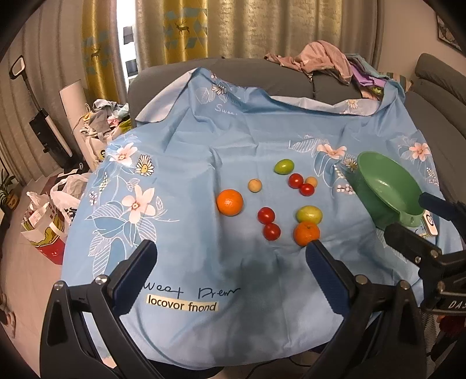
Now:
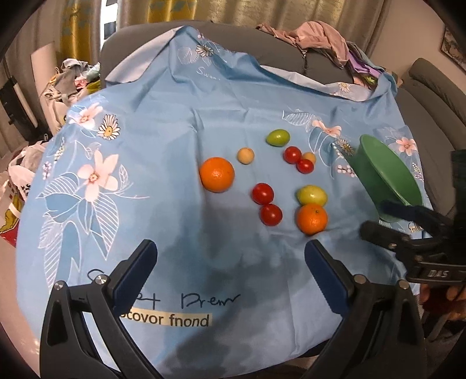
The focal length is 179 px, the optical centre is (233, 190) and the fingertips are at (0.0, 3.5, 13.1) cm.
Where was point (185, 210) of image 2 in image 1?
[205, 229]
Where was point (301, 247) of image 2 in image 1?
[296, 256]
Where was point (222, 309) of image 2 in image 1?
[226, 298]
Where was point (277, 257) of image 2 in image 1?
[271, 263]
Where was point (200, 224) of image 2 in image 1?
[215, 239]
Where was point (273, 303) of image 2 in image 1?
[268, 298]
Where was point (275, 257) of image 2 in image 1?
[270, 263]
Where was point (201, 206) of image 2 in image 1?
[217, 226]
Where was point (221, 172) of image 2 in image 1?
[232, 201]
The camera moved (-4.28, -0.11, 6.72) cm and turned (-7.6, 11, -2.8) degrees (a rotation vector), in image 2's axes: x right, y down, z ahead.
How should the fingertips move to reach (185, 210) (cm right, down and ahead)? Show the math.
In image 1: (205, 229)
Lens distortion: small
Without the rotation = (205, 229) rotated by (7.6, -11, 2.8) degrees = (168, 204)
Shift in x = 168 - 185 = -17 px
Pixels from centre = 168 - 233 = -65 px
Depth = (focal length × move right - pixels from centre × move ahead) / shift = (179 × (-4.28) - (-65) × 6.72) / (-17) = (-766.12 - (-436.8)) / (-17) = -329.32 / (-17) = 19.4 cm
Right of the camera = (x - centre x) × depth / focal length = (185 - 233) × 19.4 / 179 = -5.2 cm
Down from the camera = (y - centre y) × depth / focal length = (210 - 190) × 19.4 / 179 = 2.2 cm
From the fingertips = (right, down, depth) - fingertips = (-5.2, 2.2, 19.4) - (0.0, 3.5, 13.1) = (-5.2, -1.3, 6.3) cm
Between the fingers? no
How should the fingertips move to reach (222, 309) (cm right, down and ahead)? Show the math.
In image 1: (226, 298)
Lens distortion: significant, but it mostly cancels in the depth
Without the rotation = (226, 298) rotated by (7.6, -11, 2.8) degrees = (188, 269)
Shift in y = 269 - 309 = -40 px
Pixels from centre = 269 - 190 = 79 px
Depth = (focal length × move down - pixels from centre × move ahead) / shift = (179 × (-0.11) - 79 × 6.72) / (-40) = (-19.69 - 530.88) / (-40) = -550.57 / (-40) = 13.8 cm
Right of the camera ≈ -1.0 cm
Down from the camera ≈ 10.9 cm
From the fingertips = (right, down, depth) - fingertips = (-1.0, 10.9, 13.8) - (0.0, 3.5, 13.1) = (-1.0, 7.4, 0.7) cm
Between the fingers? no
